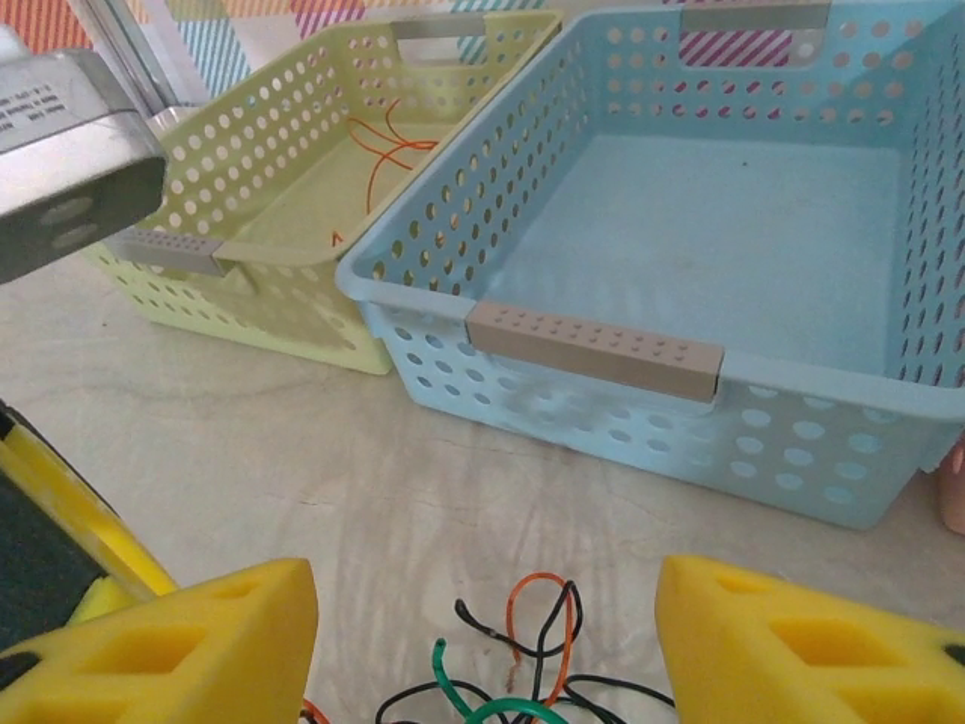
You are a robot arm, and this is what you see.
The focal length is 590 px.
Input: If I push the grey dotted grip strip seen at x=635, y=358 from its right side, will it move toward the centre or away from the centre of the photo?
Output: toward the centre
Input: In a left-right mirrored copy of this photo, which side shows the perforated yellow-green basket seen at x=269, y=196, left or right?
Output: right
